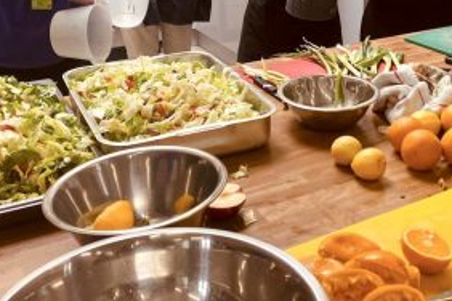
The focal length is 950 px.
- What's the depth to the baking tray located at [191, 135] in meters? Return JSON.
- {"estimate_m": 1.7}
